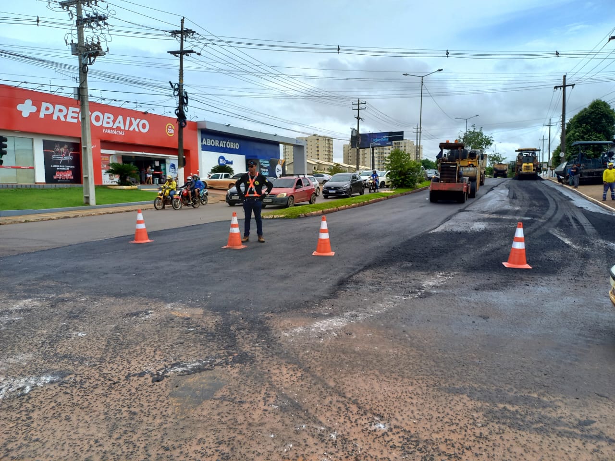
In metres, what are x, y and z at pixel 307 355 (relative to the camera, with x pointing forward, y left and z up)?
(4.04, 0.00, -1.12)

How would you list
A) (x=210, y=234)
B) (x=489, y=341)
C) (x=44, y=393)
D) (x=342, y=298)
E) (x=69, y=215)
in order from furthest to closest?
(x=69, y=215) → (x=210, y=234) → (x=342, y=298) → (x=489, y=341) → (x=44, y=393)

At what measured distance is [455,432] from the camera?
2861 millimetres

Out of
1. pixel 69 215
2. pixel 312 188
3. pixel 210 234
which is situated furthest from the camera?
pixel 312 188

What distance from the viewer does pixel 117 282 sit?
6.90 meters

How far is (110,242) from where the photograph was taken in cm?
1120

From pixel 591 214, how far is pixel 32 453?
17.6 m

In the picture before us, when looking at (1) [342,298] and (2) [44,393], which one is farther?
(1) [342,298]

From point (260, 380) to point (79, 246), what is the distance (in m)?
8.59

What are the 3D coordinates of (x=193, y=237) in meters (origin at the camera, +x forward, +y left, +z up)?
(11.65, 2.95, -0.19)

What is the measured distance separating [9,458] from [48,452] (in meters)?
0.21

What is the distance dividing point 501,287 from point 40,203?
22.1m

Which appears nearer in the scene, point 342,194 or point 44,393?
point 44,393

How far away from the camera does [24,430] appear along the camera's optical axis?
9.52ft

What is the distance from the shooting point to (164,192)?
22.0 metres

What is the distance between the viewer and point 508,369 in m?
3.77

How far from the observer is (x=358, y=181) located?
28.3m

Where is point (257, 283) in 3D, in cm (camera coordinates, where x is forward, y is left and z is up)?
(675, 75, -79)

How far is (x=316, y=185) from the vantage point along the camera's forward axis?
2592 cm

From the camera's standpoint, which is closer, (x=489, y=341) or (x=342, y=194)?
(x=489, y=341)

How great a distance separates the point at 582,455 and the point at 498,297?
3.51 metres

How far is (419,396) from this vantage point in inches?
131

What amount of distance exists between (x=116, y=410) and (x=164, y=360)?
0.82 meters
